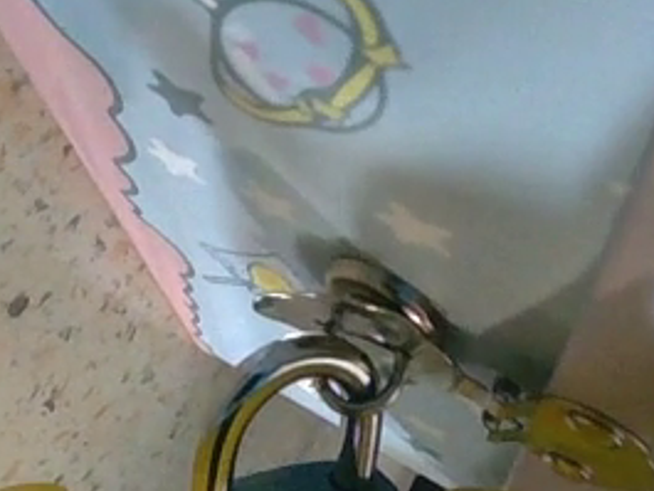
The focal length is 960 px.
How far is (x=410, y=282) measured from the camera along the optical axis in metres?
0.09

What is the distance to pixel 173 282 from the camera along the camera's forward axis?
143mm

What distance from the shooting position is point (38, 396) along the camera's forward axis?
13.2 centimetres

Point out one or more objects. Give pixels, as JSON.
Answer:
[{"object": "silver metal shackle", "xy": [218, 442]}, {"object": "yellowish sheen", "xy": [598, 445]}]

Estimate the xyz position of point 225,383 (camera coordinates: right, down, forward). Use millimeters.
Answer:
(-22, 29, 203)

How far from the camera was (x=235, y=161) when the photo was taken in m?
0.09

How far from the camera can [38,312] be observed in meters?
0.12

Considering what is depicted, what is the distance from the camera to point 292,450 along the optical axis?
0.28 meters

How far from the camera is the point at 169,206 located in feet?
0.36

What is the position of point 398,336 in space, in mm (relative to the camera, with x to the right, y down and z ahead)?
(7, 9, 97)

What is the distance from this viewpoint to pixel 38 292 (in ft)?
0.39
